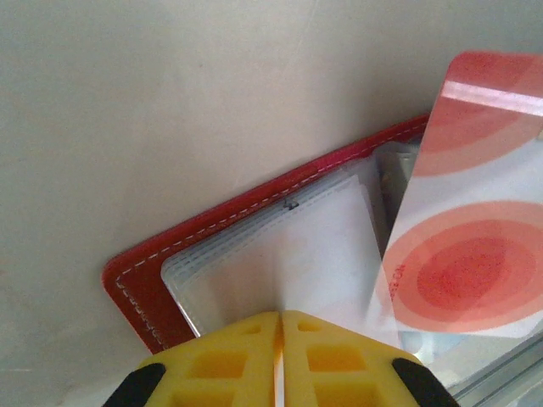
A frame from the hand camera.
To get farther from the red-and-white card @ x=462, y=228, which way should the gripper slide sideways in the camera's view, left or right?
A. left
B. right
A.

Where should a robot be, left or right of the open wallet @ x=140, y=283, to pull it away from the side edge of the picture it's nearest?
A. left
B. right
B.

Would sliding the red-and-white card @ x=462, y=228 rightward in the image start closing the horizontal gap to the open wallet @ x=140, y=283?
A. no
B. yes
A.

